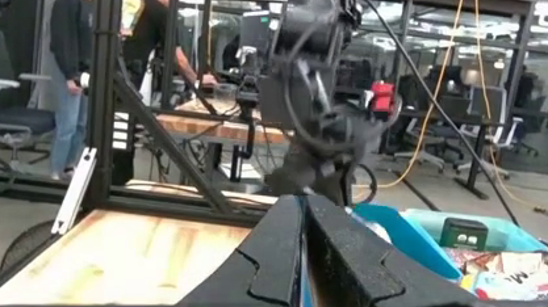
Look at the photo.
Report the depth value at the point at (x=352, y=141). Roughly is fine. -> about 20 in
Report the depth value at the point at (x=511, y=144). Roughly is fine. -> about 182 in
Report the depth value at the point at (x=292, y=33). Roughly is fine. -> about 20 in
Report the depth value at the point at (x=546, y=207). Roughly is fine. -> about 150 in
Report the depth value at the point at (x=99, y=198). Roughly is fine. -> about 29 in
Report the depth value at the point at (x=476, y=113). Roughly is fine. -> about 173 in
